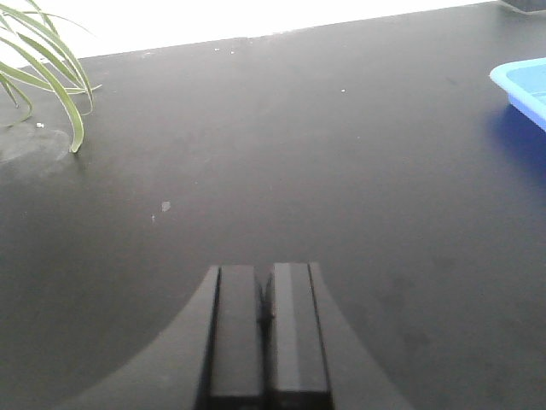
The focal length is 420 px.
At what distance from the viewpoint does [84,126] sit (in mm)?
542

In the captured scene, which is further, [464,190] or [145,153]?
[145,153]

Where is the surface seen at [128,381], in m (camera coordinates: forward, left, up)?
(0.069, 0.022, -0.031)

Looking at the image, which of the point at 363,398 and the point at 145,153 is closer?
the point at 363,398

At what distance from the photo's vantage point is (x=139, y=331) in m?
0.267

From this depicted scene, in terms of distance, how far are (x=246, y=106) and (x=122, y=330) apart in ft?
1.080

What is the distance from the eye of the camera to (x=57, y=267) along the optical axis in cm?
32.7

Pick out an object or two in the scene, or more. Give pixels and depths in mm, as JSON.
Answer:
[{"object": "blue tray", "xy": [525, 81], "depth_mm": 449}, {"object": "bench", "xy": [299, 154], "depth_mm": 421}]

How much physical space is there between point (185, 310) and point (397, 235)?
0.805 ft

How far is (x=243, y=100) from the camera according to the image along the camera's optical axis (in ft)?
1.781

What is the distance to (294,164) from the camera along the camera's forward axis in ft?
1.330

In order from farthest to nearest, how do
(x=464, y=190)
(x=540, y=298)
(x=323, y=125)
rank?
(x=323, y=125), (x=464, y=190), (x=540, y=298)

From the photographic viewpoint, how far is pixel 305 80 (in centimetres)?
56.8

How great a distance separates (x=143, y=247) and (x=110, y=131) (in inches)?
9.33

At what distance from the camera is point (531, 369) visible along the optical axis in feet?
0.711

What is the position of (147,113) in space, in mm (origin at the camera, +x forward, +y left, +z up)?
(550, 153, 98)

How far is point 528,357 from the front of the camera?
22.2 cm

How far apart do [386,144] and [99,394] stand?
0.383 m
